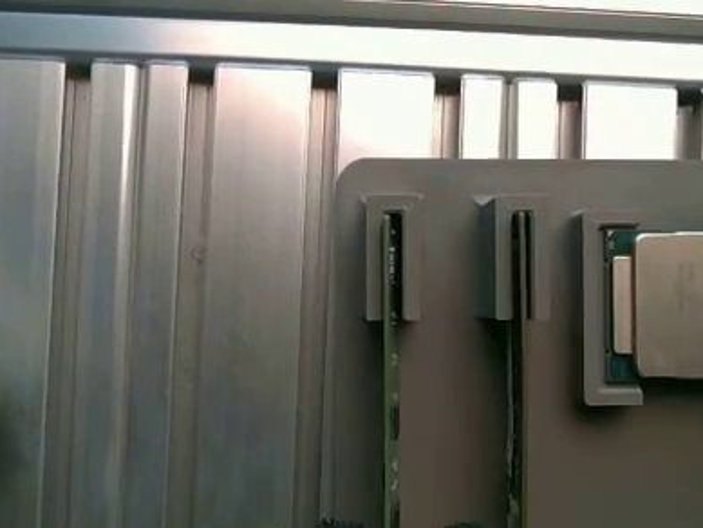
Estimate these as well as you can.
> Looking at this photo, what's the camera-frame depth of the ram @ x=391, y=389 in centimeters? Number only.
19.8
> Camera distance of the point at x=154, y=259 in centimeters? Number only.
23.0
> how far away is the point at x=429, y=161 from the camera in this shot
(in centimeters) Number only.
22.4
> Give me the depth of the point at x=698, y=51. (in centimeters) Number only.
23.1
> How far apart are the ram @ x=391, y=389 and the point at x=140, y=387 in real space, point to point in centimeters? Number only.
8.4
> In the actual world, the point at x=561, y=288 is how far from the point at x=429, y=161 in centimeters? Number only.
5.7
